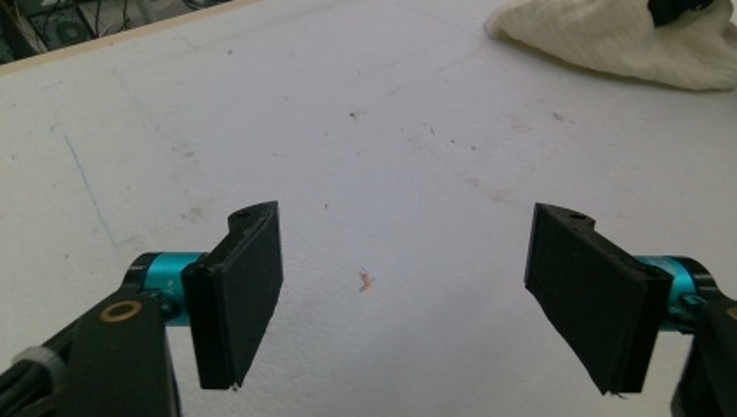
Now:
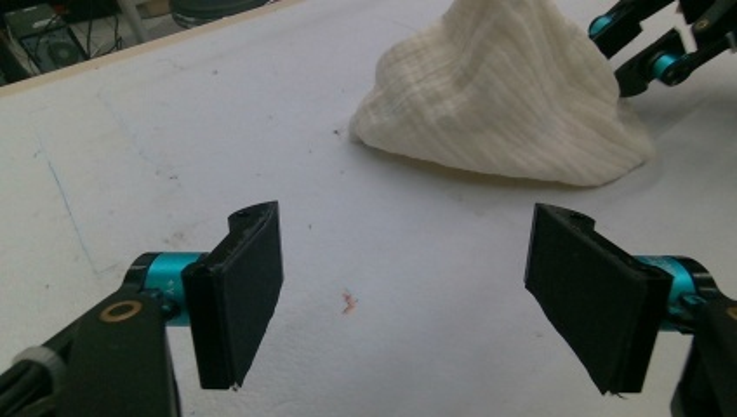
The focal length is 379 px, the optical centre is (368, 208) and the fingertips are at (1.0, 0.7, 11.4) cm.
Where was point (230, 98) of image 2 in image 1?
[245, 78]
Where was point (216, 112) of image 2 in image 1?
[231, 91]
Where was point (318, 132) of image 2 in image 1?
[334, 115]
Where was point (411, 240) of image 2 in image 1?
[427, 222]
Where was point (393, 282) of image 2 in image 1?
[410, 262]
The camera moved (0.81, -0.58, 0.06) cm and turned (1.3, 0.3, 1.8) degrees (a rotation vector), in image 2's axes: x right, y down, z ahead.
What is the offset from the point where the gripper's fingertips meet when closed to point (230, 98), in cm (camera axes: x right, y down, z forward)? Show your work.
Match in image 1: (245, 78)
Lens distortion: small
Without the rotation = (245, 78) rotated by (-1.3, -0.3, -1.8) degrees = (240, 91)
Shift in x = 240 - 230 = 10 px
Pixels from centre = 240 - 368 = -128 px
Depth = (focal length · move right - pixels from centre · move ahead) / shift = (379 · 0.81 - (-128) · 0.06) / 10 = (306.99 - (-7.68)) / 10 = 314.67 / 10 = 31.5 cm
Right of the camera ≈ -11.6 cm
Down from the camera ≈ -9.3 cm
From the fingertips = (right, down, depth) - fingertips = (-11.6, -9.3, 31.5) - (1.0, 0.7, 11.4) = (-12.6, -10.0, 20.1) cm
Between the fingers? no
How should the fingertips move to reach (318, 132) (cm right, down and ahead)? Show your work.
Match in image 1: (334, 115)
Lens distortion: small
Without the rotation = (334, 115) rotated by (-1.3, -0.3, -1.8) degrees = (329, 125)
Shift in x = 329 - 318 = 11 px
Pixels from centre = 329 - 368 = -39 px
Depth = (focal length · move right - pixels from centre · move ahead) / shift = (379 · 0.81 - (-39) · 0.06) / 11 = (306.99 - (-2.34)) / 11 = 309.33 / 11 = 28.1 cm
Right of the camera = (x - centre x) · depth / focal length = (318 - 368) · 28.1 / 379 = -3.7 cm
Down from the camera = (y - centre y) · depth / focal length = (132 - 208) · 28.1 / 379 = -5.6 cm
From the fingertips = (right, down, depth) - fingertips = (-3.7, -5.6, 28.1) - (1.0, 0.7, 11.4) = (-4.7, -6.3, 16.7) cm
Between the fingers? no
